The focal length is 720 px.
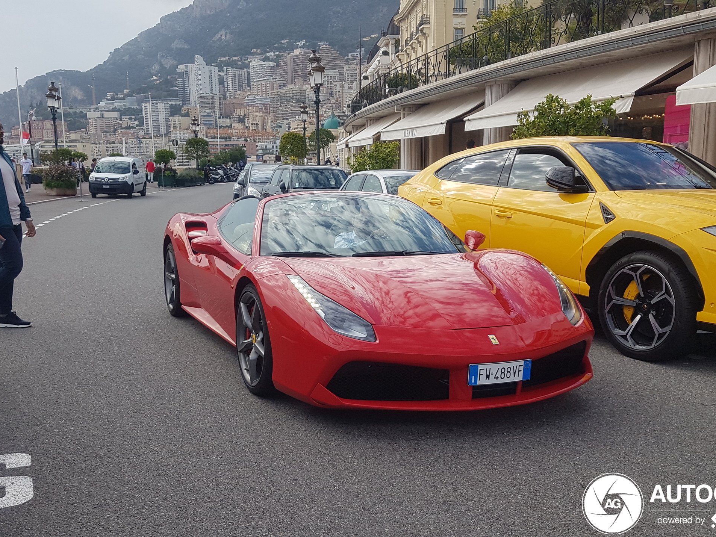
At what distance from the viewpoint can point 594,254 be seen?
5.51 meters

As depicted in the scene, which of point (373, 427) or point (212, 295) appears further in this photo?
point (212, 295)

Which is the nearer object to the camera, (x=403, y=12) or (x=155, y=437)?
(x=155, y=437)

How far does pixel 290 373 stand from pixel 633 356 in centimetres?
269

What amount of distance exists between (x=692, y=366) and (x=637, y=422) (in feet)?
4.55

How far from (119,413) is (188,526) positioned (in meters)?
1.51

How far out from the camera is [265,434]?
3736 millimetres

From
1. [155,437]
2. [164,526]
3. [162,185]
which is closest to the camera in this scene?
[164,526]

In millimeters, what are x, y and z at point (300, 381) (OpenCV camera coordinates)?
(-305, 595, 3766)

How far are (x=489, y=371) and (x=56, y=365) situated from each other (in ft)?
10.6

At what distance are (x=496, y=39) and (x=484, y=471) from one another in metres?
19.9

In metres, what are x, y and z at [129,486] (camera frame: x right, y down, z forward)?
(-1.00, 0.96, 3.12)

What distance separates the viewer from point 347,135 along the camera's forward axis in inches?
2567

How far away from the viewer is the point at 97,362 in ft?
16.9

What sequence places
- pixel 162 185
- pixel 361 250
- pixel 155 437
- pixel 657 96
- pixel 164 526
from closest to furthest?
1. pixel 164 526
2. pixel 155 437
3. pixel 361 250
4. pixel 657 96
5. pixel 162 185

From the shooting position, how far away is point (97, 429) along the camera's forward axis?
382 centimetres

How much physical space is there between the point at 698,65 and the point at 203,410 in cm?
1212

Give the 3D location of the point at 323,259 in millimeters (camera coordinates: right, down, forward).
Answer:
(-213, -58, 4444)

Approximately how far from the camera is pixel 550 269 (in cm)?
527

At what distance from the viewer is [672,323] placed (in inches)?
193

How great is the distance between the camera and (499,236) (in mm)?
6479

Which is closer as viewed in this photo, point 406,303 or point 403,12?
point 406,303

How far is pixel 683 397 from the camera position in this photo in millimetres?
4347
